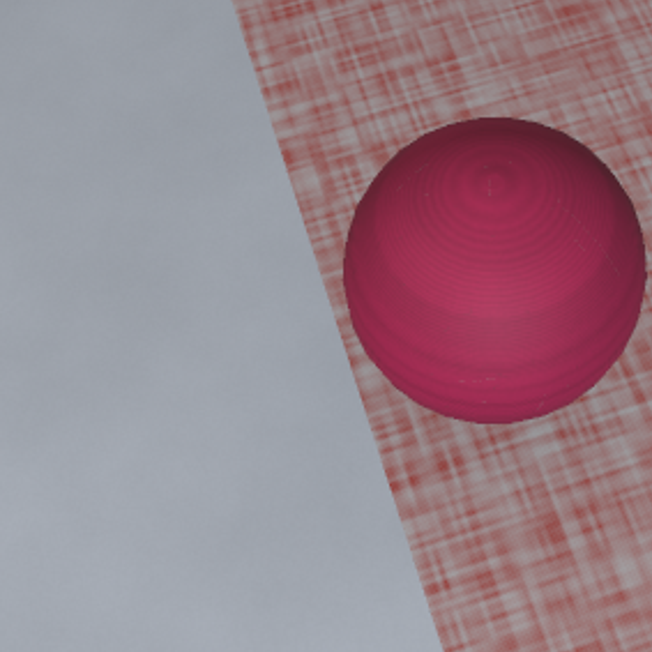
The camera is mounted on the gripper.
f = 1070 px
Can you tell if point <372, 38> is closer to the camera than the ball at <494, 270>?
no
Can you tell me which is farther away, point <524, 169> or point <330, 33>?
point <330, 33>
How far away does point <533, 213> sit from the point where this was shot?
176 mm
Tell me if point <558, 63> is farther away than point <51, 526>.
yes
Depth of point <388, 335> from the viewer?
187 mm
